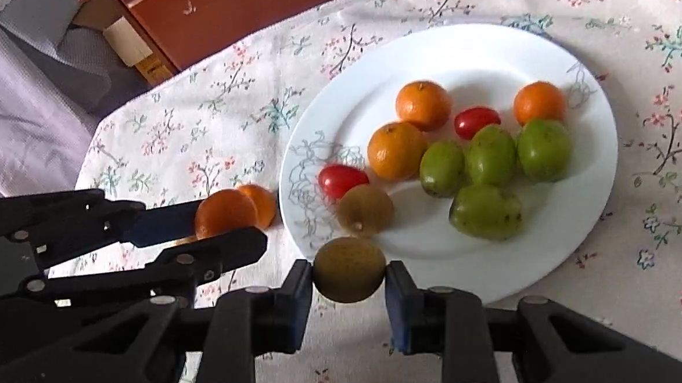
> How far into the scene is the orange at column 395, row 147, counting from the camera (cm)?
23.8 centimetres.
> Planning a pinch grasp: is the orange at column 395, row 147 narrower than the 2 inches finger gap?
Yes.
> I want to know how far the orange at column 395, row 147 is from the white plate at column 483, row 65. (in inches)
3.7 inches.
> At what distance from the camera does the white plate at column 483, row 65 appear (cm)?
27.6 centimetres.
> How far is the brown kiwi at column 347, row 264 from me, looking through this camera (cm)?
13.5 centimetres.
